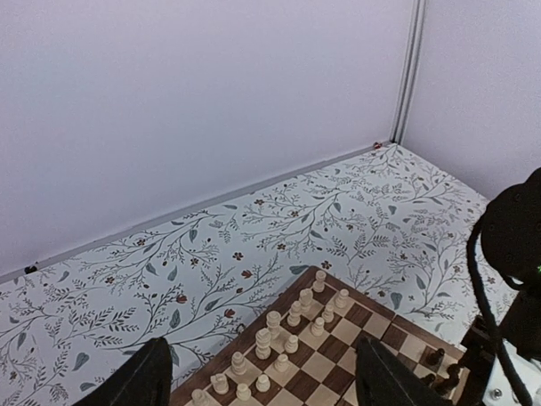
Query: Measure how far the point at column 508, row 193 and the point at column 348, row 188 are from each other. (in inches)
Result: 19.4 in
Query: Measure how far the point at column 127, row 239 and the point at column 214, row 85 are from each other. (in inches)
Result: 12.3 in
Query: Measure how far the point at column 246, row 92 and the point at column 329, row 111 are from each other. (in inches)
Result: 9.3 in
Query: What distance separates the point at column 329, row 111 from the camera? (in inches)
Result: 26.9 in
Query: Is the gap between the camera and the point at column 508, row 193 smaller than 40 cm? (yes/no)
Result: yes
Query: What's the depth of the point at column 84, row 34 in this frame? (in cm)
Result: 32.7 cm
